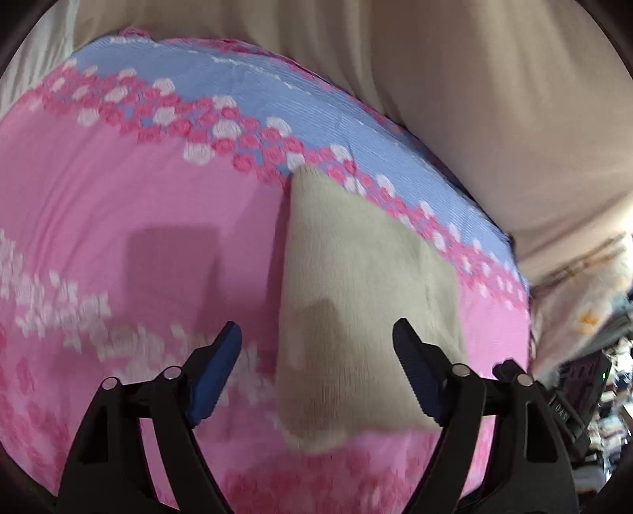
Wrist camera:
nearest to cam (the point at (422, 307)|the point at (493, 280)):
The point at (422, 307).
farther one between the point at (335, 140) and the point at (299, 160):
The point at (335, 140).
point-to-point distance the point at (167, 349)–the point at (493, 280):
66.4cm.
the point at (333, 245) depth value:
21.5cm.
depth to the point at (284, 462):
18.1cm.
depth to the point at (167, 349):
17.6cm.
